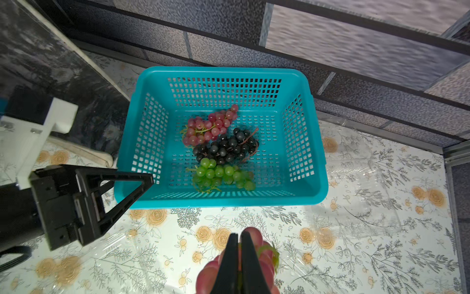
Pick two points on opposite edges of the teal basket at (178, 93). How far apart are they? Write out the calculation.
Actual size: about 35.6 cm
Edge pixels: (122, 138), (320, 133)
Size in pixels = sqrt((320 - 122)^2 + (138 - 133)^2) = 198 px
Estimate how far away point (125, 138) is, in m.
0.291
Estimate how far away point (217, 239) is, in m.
0.339
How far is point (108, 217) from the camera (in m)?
0.167
